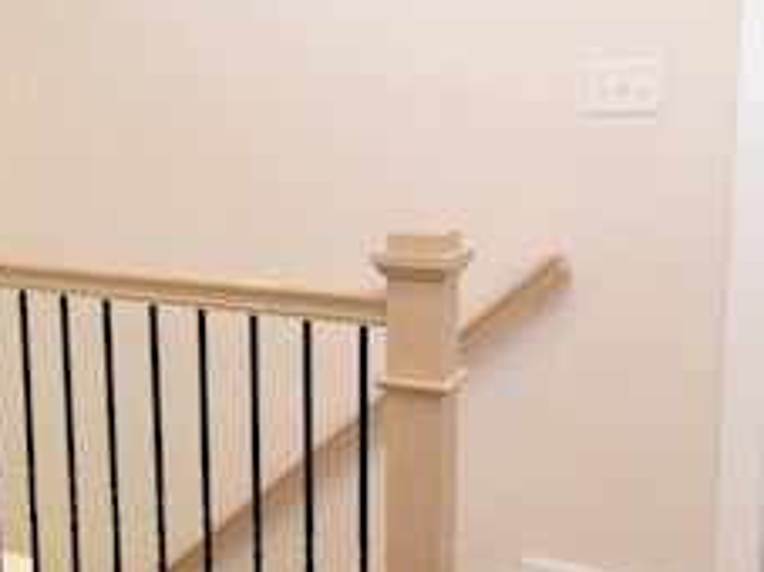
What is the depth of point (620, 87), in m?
2.098
